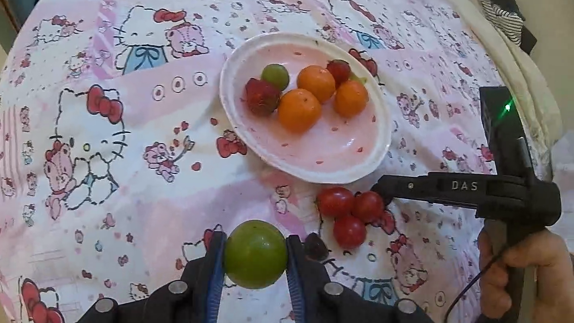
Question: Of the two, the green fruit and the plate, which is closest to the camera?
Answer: the green fruit

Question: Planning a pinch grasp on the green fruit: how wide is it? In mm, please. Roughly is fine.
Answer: about 28mm

